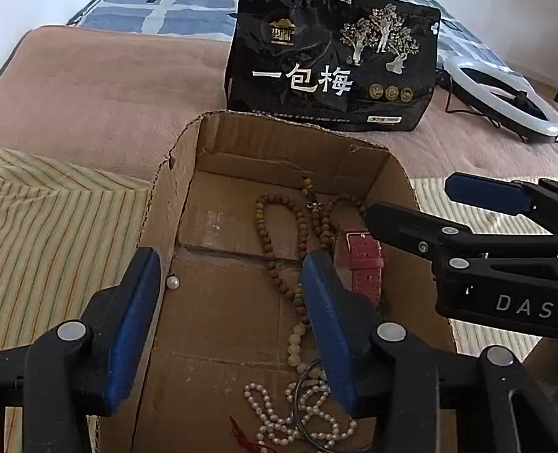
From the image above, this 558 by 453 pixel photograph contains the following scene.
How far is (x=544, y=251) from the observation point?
124 millimetres

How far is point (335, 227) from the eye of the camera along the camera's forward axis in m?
0.30

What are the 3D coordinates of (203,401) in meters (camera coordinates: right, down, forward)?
(-0.040, 0.103, 0.202)

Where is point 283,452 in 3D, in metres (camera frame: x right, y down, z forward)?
(0.007, 0.130, 0.191)

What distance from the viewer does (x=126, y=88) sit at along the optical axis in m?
0.39

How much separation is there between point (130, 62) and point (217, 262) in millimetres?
310

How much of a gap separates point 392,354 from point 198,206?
0.760ft

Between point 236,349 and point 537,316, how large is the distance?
0.17m

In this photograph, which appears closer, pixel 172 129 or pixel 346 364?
pixel 346 364

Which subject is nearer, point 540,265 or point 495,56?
point 540,265

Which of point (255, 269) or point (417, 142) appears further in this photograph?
point (417, 142)

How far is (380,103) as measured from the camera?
0.40 meters

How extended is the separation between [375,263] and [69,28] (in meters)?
0.50

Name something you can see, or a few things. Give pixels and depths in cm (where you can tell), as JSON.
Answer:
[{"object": "white ring light", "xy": [500, 100]}, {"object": "open cardboard box", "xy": [178, 168], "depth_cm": 26.1}, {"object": "small pearl earring", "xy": [173, 282], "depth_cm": 24.3}, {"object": "red watch", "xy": [367, 267], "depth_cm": 22.3}, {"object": "white pearl strand", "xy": [277, 422]}, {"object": "black snack bag", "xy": [333, 62], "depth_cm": 37.2}]

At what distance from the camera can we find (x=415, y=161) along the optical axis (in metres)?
0.41

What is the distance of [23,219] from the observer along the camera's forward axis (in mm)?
244

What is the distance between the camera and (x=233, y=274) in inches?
10.31

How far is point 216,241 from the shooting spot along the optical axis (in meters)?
0.27
